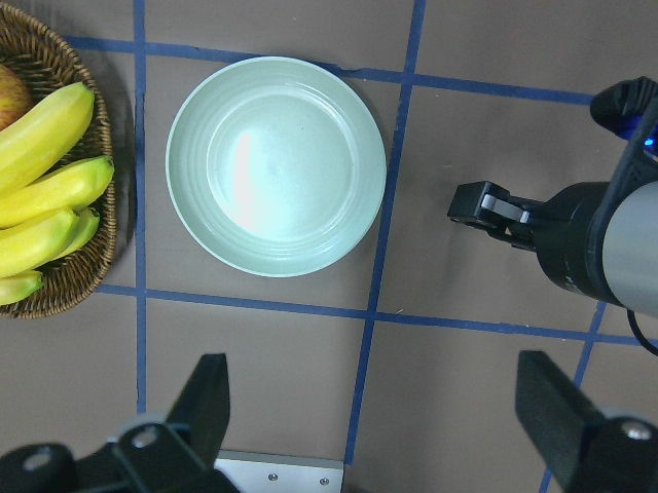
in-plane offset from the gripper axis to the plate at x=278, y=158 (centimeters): left by 7, up by 6
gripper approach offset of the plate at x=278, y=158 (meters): 0.30
